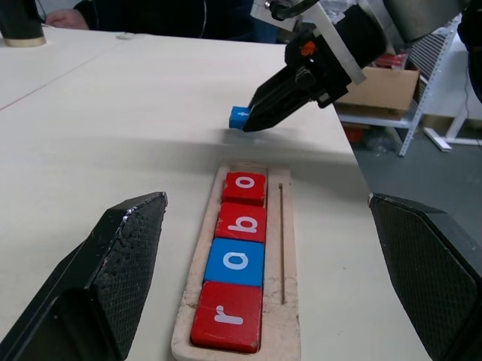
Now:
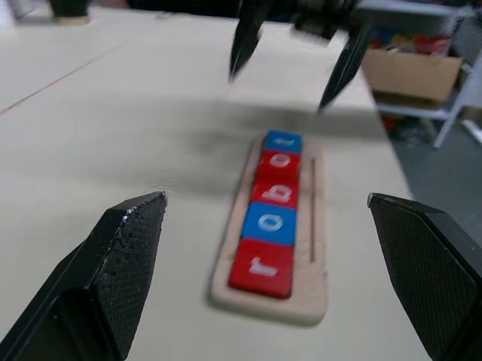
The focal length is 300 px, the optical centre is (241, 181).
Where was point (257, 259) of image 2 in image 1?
[221, 306]
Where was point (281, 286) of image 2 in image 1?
[249, 336]
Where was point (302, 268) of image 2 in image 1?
[271, 311]
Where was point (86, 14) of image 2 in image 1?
[41, 35]
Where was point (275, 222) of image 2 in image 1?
[241, 259]
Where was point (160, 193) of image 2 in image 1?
on the gripper
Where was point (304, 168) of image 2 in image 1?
[271, 195]
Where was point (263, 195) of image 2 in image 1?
[228, 230]
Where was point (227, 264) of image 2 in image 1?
[188, 313]
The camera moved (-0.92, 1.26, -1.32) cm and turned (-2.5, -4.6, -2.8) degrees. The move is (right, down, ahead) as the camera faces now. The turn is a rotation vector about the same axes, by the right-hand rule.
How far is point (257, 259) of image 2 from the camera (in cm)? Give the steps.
In image 1: (221, 306)
Lens distortion: small
With the camera's turn undone = (221, 306) rotated by (2.5, 4.6, 2.8) degrees = (240, 290)
Disparity in y = 290 - 259 = 31 px
Pixels from centre = 290 - 181 = 109 px
Depth = (focal length * move down - pixels from centre * move ahead) / disparity = (300 * 1.26 - 109 * (-1.32)) / 31 = (378 - (-143.88)) / 31 = 521.88 / 31 = 16.8 cm
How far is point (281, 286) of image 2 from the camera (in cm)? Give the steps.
In image 1: (249, 336)
Lens distortion: small
With the camera's turn undone = (249, 336) rotated by (2.5, 4.6, 2.8) degrees = (266, 321)
Disparity in y = 321 - 286 = 35 px
Pixels from centre = 321 - 181 = 140 px
Depth = (focal length * move down - pixels from centre * move ahead) / disparity = (300 * 1.26 - 140 * (-1.32)) / 35 = (378 - (-184.8)) / 35 = 562.8 / 35 = 16.1 cm
